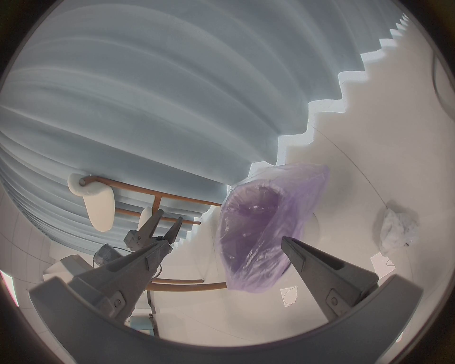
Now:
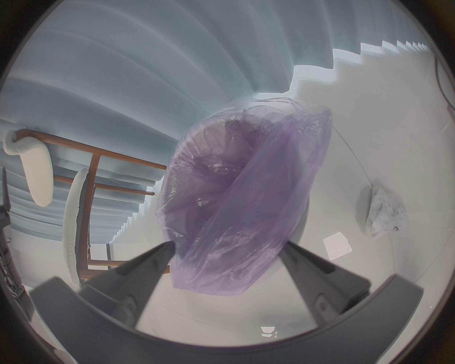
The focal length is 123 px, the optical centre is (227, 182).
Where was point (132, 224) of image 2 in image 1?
[178, 247]
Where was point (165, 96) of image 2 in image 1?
[209, 153]
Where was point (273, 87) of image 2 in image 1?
[293, 130]
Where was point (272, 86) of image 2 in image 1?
[292, 130]
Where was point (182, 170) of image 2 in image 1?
[232, 214]
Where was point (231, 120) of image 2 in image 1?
[262, 186]
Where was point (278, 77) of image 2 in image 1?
[295, 123]
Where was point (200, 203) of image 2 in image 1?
[244, 235]
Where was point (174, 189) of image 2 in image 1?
[227, 227]
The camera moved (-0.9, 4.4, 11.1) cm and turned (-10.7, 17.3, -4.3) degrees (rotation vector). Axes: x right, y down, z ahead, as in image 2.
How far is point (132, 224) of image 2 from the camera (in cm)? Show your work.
Same point in image 1: (178, 247)
Lens distortion: too large to triangulate
Depth by eye ≈ 92.7 cm
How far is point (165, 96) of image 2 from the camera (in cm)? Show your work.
Same point in image 1: (209, 153)
Lens distortion: too large to triangulate
Depth by eye ≈ 29.4 cm
